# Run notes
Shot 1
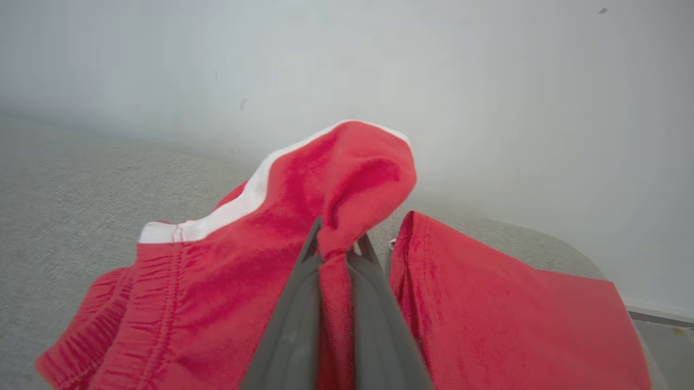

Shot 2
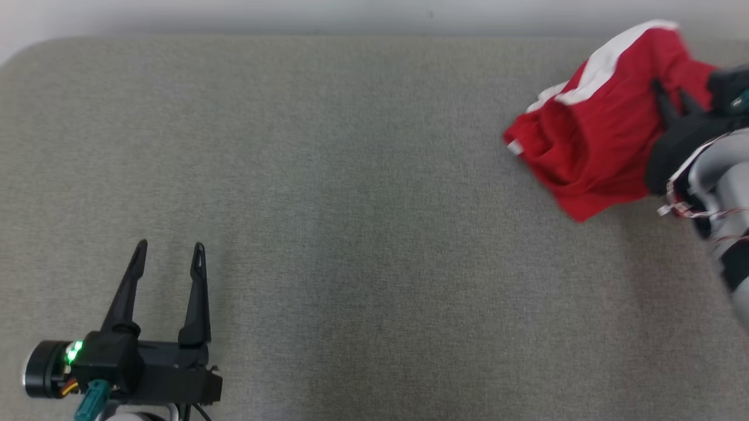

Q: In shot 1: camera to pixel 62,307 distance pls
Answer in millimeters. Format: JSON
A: {"result_mm": 159}
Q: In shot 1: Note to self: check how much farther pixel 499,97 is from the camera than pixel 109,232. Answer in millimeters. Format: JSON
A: {"result_mm": 123}
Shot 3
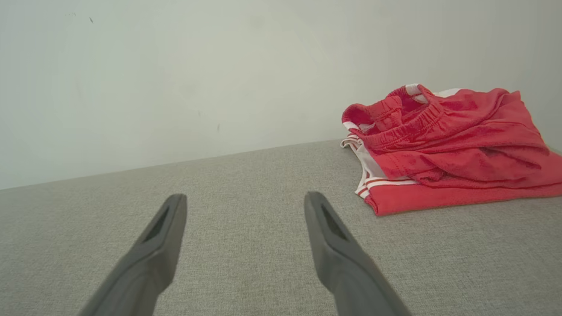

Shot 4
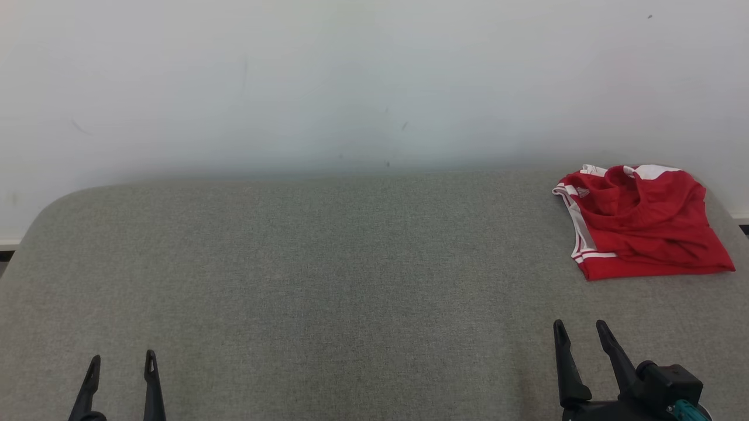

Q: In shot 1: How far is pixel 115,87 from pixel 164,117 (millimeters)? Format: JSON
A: {"result_mm": 79}
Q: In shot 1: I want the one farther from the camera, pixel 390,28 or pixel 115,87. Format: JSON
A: {"result": "pixel 115,87"}
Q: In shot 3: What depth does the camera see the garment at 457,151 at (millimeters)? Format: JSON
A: {"result_mm": 313}
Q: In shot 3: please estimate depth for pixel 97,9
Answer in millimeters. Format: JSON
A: {"result_mm": 551}
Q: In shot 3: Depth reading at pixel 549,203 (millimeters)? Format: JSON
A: {"result_mm": 290}
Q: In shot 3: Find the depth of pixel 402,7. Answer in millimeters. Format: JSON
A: {"result_mm": 577}
